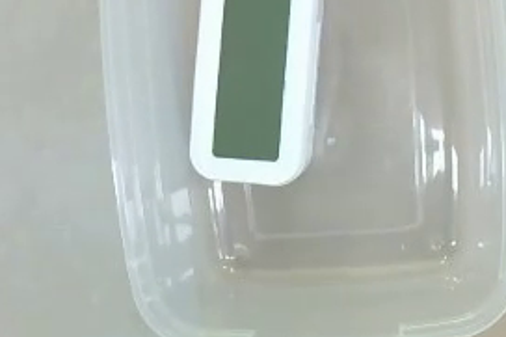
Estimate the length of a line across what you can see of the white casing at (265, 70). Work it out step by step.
Physical span ~ 7.3 cm
Endpoints: (195, 65), (317, 74)
Span in pixels = sqrt((317 - 195)**2 + (74 - 65)**2) = 122 px
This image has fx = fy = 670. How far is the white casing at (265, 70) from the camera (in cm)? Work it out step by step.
Depth = focal length * physical span / span in pixels = 670 * 7.3 / 122 = 40.1 cm
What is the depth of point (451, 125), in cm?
42.8
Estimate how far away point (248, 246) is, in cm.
45.6
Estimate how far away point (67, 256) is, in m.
0.68
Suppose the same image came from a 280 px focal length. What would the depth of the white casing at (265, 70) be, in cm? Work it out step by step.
Depth = focal length * physical span / span in pixels = 280 * 7.3 / 122 = 16.8 cm
